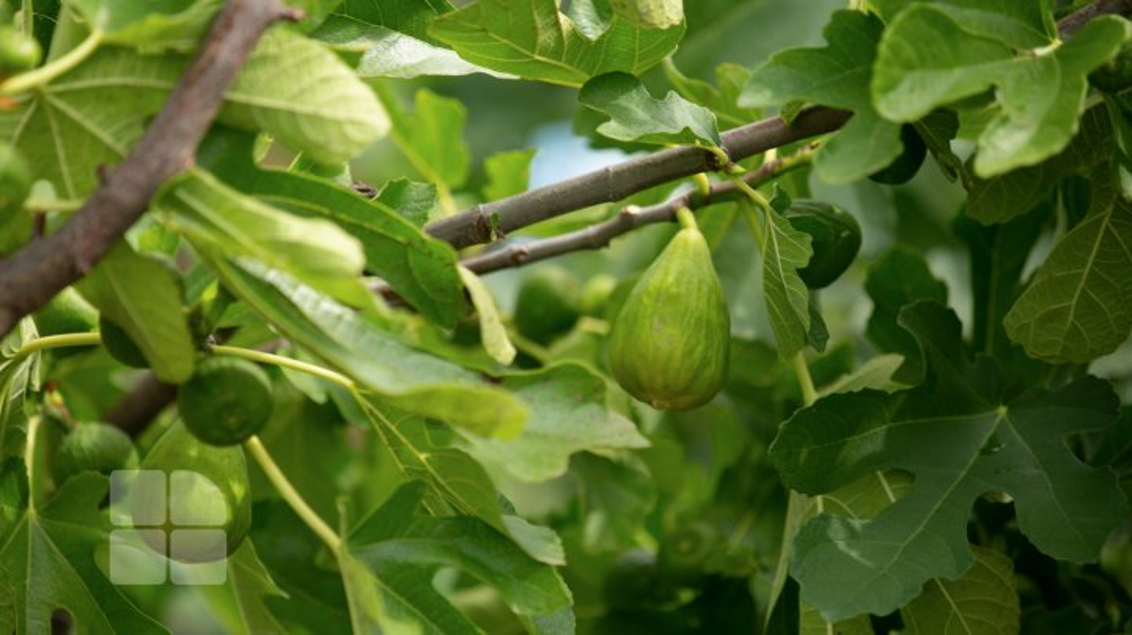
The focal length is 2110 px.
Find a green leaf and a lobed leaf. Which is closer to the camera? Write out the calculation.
Green leaf: pixel (944, 472), depth ≈ 81.8 cm
Lobed leaf: pixel (373, 351), depth ≈ 68.0 cm
Compare the depths: 68.0 < 81.8
Closer to the camera: lobed leaf
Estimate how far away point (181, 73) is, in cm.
66.1
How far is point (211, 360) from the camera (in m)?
0.718
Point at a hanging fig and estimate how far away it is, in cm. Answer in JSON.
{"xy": [673, 327], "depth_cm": 78.7}
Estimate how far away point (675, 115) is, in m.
0.766
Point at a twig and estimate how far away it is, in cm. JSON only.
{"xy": [626, 179], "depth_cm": 78.9}
